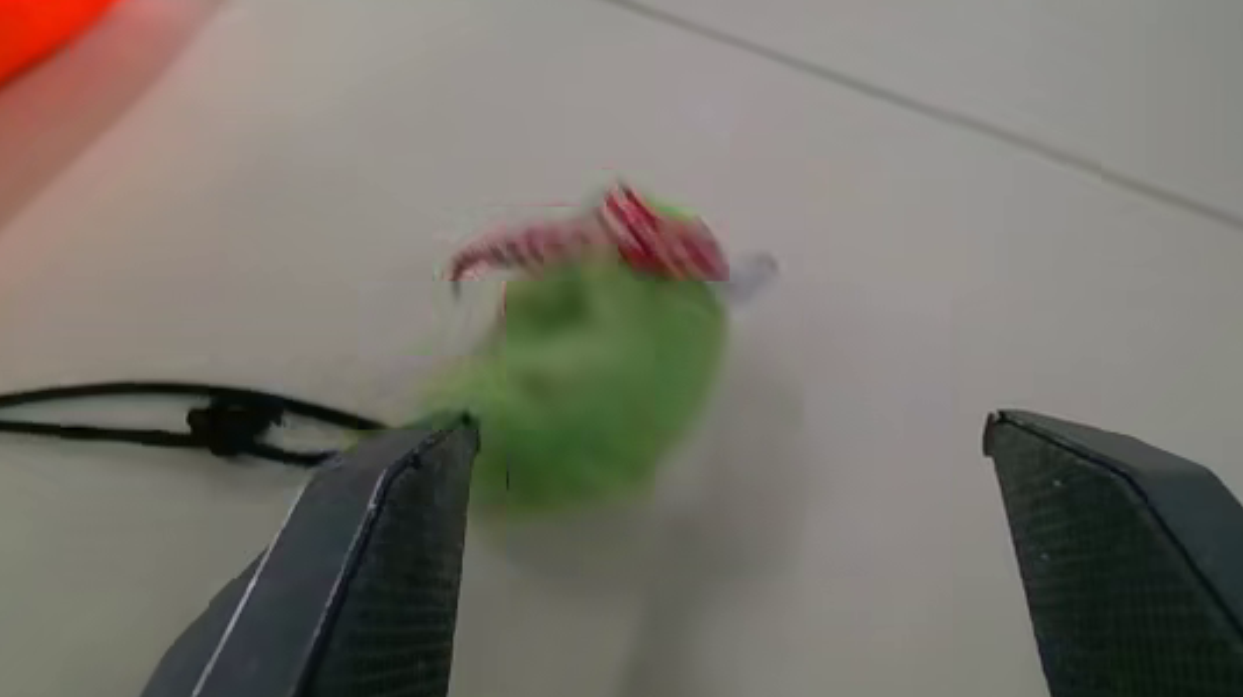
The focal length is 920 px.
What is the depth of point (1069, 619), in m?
0.084
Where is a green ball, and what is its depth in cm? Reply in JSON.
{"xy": [595, 370], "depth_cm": 14.5}
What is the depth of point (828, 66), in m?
0.292
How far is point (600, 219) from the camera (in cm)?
16.4
